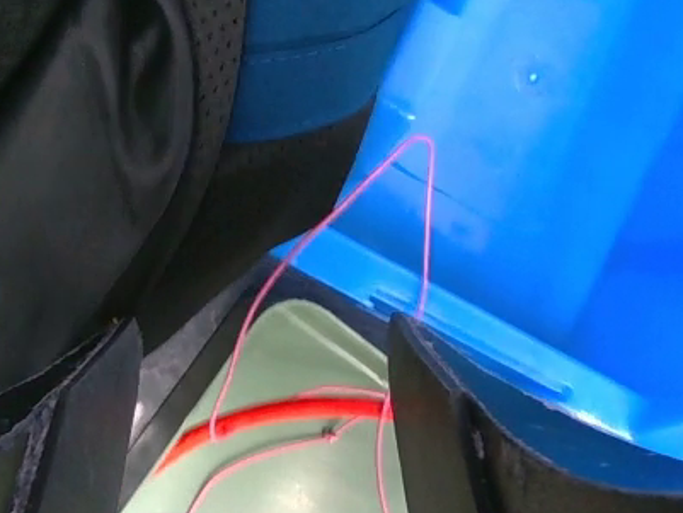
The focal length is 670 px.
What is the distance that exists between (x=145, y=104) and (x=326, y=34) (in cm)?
3.3

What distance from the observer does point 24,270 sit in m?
0.107

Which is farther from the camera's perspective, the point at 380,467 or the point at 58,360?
the point at 380,467

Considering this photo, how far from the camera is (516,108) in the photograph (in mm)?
271

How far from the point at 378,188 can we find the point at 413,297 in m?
0.064

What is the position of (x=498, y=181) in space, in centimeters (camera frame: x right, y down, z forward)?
(6.1, -2.9, 26.9)

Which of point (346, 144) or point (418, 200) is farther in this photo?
point (418, 200)

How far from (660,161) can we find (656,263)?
5.1 cm

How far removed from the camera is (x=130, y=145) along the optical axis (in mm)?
107

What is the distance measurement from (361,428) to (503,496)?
0.187 metres

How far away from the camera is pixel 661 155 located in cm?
28.3

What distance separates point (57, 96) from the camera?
4.02 inches

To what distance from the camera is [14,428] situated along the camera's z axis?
0.081 meters

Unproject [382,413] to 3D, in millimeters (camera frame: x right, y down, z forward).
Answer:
(12, 46, 197)

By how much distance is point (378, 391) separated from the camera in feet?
0.848

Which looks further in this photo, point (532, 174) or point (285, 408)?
point (532, 174)

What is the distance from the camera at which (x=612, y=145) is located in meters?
0.282

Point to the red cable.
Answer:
(278,411)
